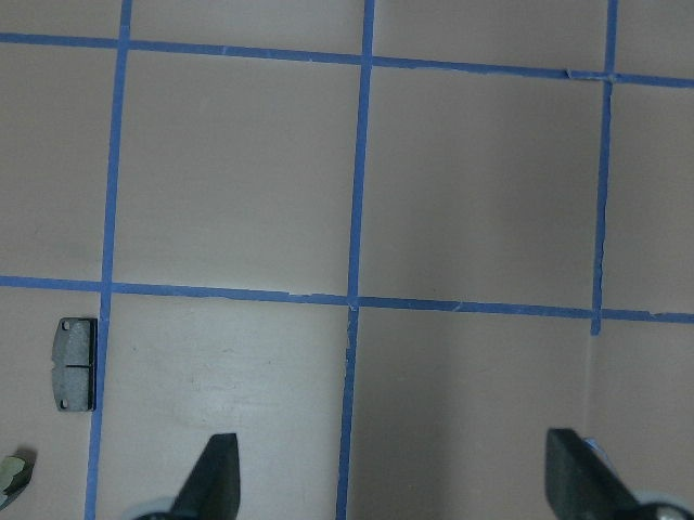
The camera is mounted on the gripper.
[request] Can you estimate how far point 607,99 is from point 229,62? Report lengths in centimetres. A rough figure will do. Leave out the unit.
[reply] 38
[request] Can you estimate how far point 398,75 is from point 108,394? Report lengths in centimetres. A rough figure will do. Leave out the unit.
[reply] 42
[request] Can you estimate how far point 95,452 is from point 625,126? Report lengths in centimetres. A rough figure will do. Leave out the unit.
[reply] 61
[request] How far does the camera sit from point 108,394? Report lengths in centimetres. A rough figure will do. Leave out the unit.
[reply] 49
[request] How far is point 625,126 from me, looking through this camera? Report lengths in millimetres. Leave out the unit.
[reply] 506
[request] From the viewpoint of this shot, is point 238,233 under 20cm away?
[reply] no
